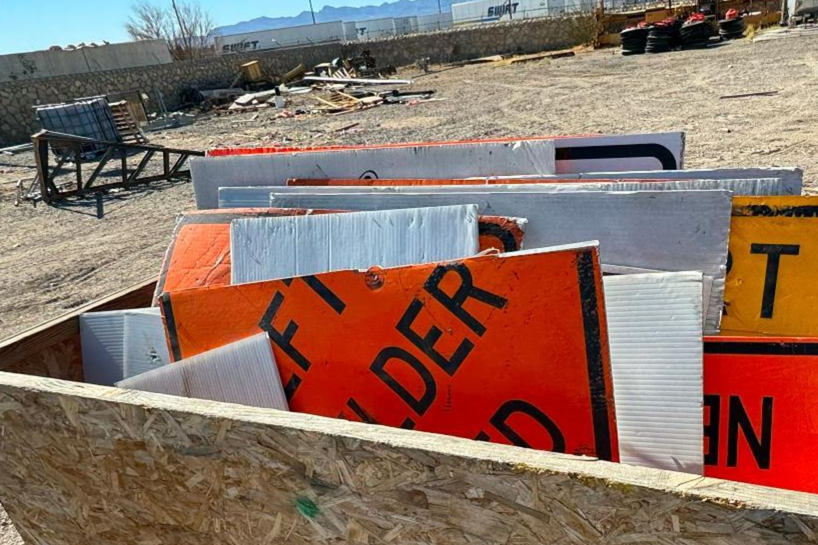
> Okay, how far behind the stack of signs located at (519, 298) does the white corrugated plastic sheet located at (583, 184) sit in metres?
0.29 m.
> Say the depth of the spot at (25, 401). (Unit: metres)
1.97 m.
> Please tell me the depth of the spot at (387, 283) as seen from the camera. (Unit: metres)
1.94 m.
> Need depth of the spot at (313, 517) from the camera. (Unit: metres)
1.86 m.
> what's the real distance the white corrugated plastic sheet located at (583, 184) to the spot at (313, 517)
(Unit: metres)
1.23 m.
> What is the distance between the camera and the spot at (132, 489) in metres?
1.98 m.
